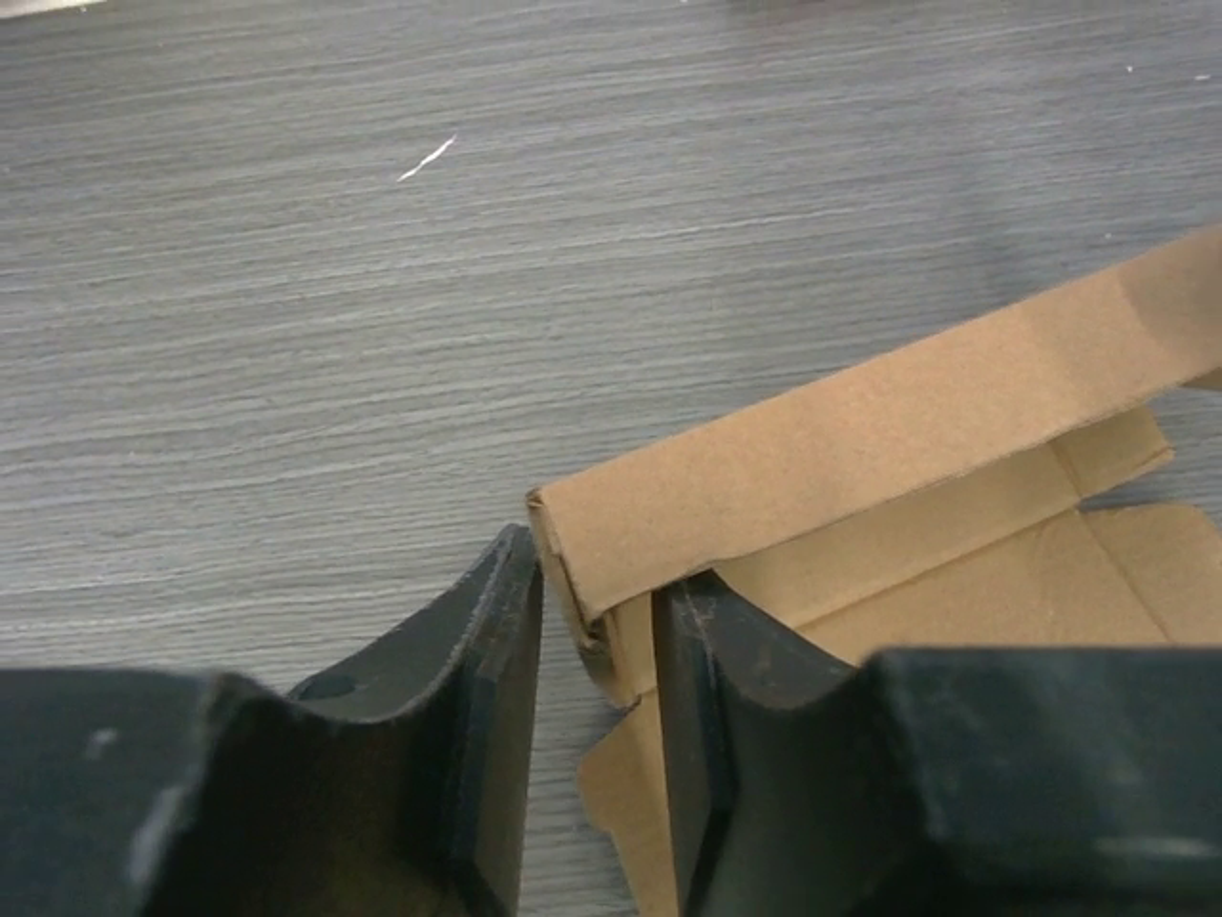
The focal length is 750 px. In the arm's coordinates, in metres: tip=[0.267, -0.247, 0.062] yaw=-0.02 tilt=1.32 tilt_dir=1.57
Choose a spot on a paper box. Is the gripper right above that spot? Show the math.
Paper box: pixel (833, 491)
Where the gripper would land: (595, 554)
Error right in the picture ≈ 0.038 m
Error up in the picture ≈ -0.004 m
Picture right, in the arm's axes = (cos(yaw), sin(yaw)) = (cos(-0.02), sin(-0.02)) = (1.000, -0.020)
Picture up, in the arm's axes = (-sin(yaw), cos(yaw)) = (0.020, 1.000)
Move = error right · picture right + error up · picture up = 0.038 · (1.000, -0.020) + (-0.004) · (0.020, 1.000) = (0.038, -0.005) m
New position = tip + move = (0.267, -0.247) + (0.038, -0.005) = (0.305, -0.252) m
Distance to move = √(0.038² + (-0.005)²) = 0.038 m
Lined up (within 0.02 m)? 0.038 ≥ 0.02, so no
